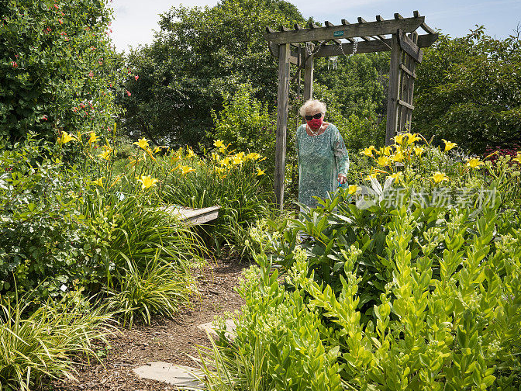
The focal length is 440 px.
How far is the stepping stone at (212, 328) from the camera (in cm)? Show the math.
Edges: (198, 325), (235, 337)
Physical size ≈ 27.4 cm
Size in pixels = √((235 − 198)² + (337 − 325)²) = 39 px
Depth = focal length × physical size / size in pixels = 440 × 27.4 / 39 = 309.1 cm
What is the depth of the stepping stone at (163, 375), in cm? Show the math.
Edges: (132, 369), (200, 382)
Physical size ≈ 37.6 cm
Size in pixels = √((200 − 132)² + (382 − 369)²) = 69 px
Depth = focal length × physical size / size in pixels = 440 × 37.6 / 69 = 239.8 cm
